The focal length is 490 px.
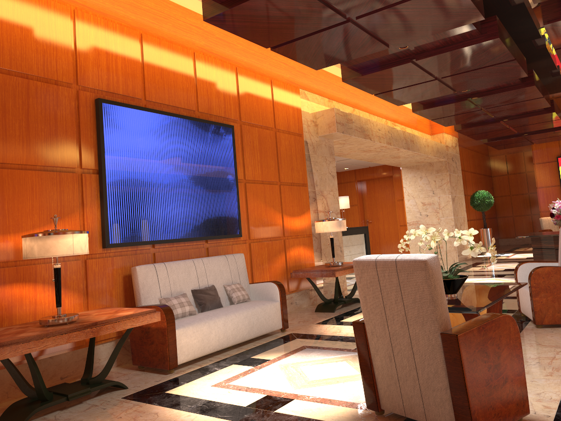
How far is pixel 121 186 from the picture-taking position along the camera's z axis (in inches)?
189

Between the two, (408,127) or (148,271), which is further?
(408,127)

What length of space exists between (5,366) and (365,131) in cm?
699

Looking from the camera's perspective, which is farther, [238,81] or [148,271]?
[238,81]

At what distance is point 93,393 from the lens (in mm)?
3837

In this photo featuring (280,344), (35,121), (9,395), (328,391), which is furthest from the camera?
(280,344)

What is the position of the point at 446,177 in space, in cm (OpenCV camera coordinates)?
(448, -37, 1311)

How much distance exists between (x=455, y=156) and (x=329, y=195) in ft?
22.8

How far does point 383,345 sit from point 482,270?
852 cm

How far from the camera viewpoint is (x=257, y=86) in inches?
274

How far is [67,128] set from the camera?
4.46 meters

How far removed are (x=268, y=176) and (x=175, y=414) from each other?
4.10 metres

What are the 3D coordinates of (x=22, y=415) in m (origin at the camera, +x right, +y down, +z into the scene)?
(-1.74, 1.51, 3.28)

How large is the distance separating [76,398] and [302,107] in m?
5.64

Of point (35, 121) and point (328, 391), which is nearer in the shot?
point (328, 391)

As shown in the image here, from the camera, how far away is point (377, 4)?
4746mm

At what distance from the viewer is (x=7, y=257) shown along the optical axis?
12.8 feet

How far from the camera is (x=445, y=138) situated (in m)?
13.3

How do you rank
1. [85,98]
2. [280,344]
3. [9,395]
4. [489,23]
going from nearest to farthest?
1. [9,395]
2. [85,98]
3. [280,344]
4. [489,23]

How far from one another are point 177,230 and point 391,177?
11513 millimetres

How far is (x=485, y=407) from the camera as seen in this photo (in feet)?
7.93

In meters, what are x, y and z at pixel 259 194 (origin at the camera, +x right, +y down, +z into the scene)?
(-0.29, 0.04, 6.69)

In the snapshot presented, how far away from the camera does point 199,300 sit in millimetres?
5002
